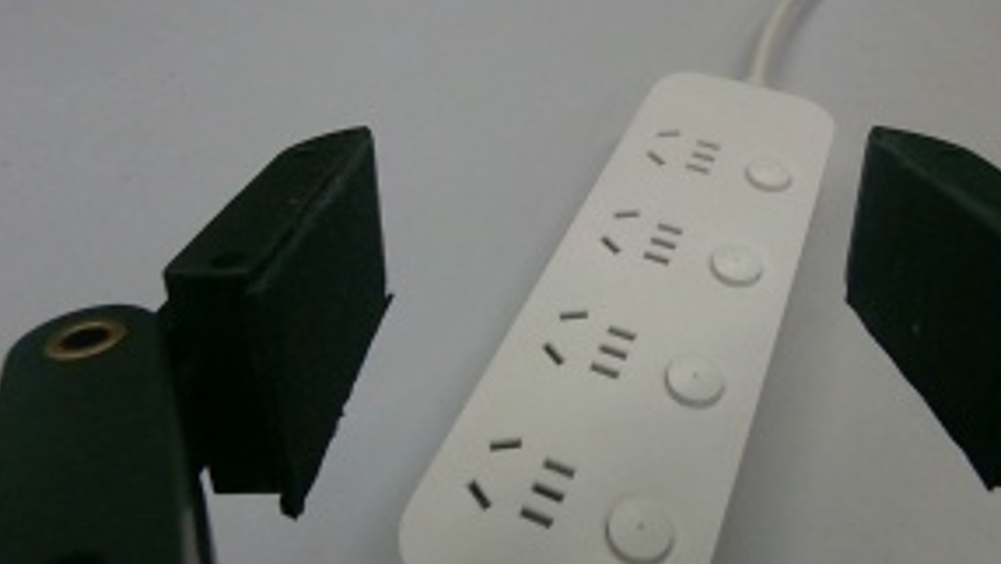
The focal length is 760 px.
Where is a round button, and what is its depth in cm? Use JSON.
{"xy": [642, 530], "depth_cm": 17.2}
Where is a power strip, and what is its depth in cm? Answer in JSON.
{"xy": [565, 516], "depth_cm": 17.6}
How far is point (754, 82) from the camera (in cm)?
31.1
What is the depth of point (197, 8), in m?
0.391
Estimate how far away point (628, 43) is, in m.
0.363
